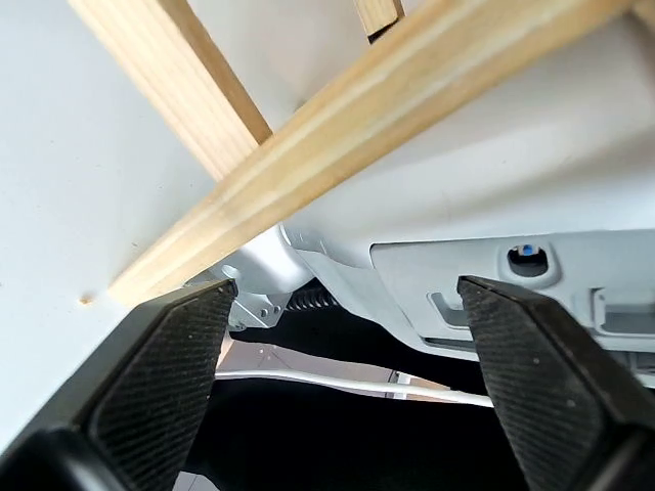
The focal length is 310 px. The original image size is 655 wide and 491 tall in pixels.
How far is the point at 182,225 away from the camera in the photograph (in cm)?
11.9

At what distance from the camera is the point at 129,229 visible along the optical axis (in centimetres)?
17.1

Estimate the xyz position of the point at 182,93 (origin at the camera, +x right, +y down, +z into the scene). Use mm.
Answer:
(-42, -46, 84)

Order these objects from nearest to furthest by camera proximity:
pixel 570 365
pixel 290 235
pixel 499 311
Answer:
1. pixel 570 365
2. pixel 499 311
3. pixel 290 235

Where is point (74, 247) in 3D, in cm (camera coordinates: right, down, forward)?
(-12.8, -0.9, 15.2)

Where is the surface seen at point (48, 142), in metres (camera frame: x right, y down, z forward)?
(-0.137, -0.059, 0.147)

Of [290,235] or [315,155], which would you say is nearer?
[315,155]

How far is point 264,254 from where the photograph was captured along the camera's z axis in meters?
0.255

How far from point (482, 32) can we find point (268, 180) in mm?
59

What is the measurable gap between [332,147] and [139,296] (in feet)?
0.465

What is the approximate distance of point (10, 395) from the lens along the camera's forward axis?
12.8cm

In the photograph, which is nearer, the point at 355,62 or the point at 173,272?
the point at 355,62

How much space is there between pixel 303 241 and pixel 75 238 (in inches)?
4.46

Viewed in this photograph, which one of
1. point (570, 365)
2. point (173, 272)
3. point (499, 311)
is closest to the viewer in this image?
point (570, 365)

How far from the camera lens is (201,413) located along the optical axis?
80 mm

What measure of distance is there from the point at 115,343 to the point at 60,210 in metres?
0.134

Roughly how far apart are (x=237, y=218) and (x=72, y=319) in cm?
11.2

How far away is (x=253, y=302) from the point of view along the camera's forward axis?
0.314 metres

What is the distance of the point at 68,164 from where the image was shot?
152mm

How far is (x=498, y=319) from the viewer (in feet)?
0.254

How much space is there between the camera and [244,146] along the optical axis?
8.9 cm

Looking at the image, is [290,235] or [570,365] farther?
[290,235]

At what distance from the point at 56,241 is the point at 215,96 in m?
0.124
